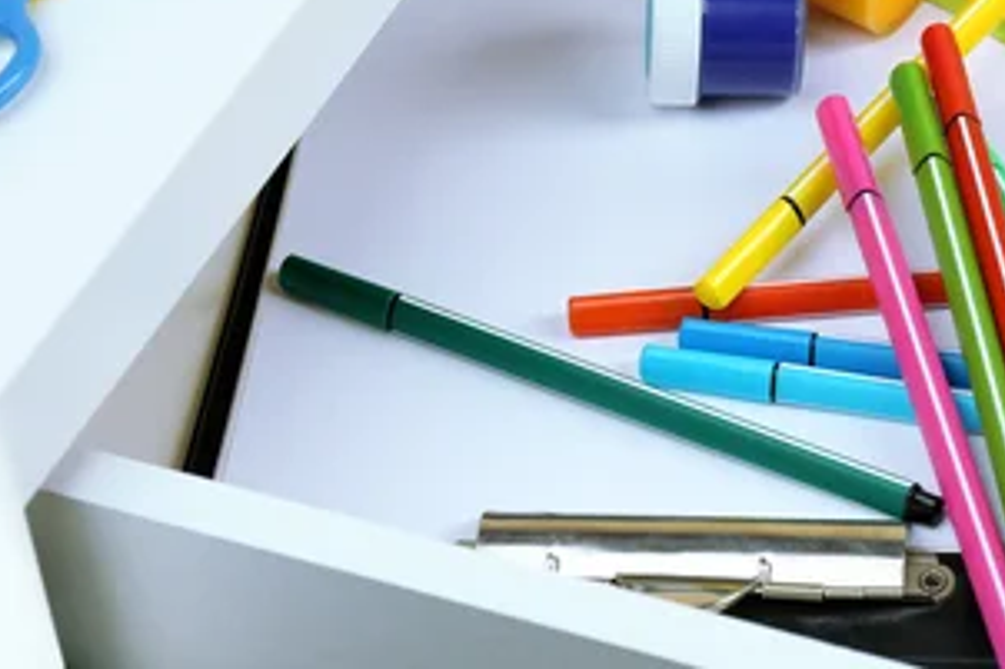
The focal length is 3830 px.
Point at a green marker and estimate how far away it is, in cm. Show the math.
Location: (607, 391)
Opposite edges: (287, 271), (940, 517)
Size in pixels = sqrt((940 - 287)**2 + (517 - 271)**2) = 698 px
Physical size ~ 14.2 cm
Depth = focal length * physical size / size in pixels = 3830 * 14.2 / 698 = 77.9 cm
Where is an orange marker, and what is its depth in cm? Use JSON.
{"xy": [933, 287], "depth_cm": 79.8}
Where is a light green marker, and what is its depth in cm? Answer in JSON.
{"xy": [986, 364], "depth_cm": 75.8}
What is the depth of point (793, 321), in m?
0.802
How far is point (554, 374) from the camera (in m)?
0.783
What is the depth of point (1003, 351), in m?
0.766
